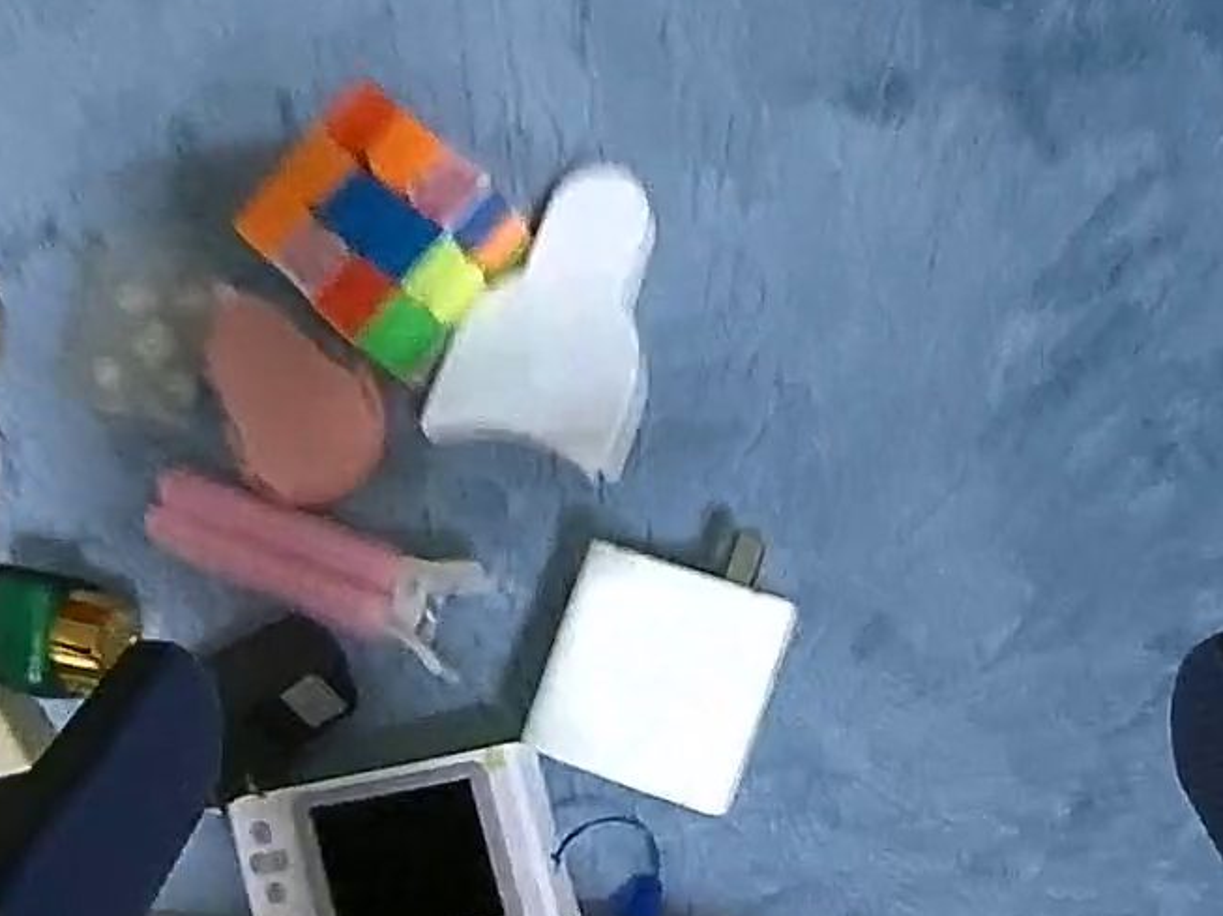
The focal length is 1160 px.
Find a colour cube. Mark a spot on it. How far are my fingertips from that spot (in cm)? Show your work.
Where the fingertips would meet: at (712, 634), depth: about 12.9 cm
Colour cube: at (377, 220), depth: about 28.6 cm
Forward = object depth - fingertip depth = 28.6 - 12.9 = 15.7 cm
Right of the fingertips: about -8.4 cm
Down from the fingertips: about -6.1 cm
Distance = sqrt(forward^2 + right^2 + down^2) = sqrt(15.7^2 + (-8.4)^2 + (-6.1)^2) = 18.8 cm
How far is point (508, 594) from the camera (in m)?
0.303
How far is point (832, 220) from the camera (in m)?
0.326
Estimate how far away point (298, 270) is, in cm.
28.5
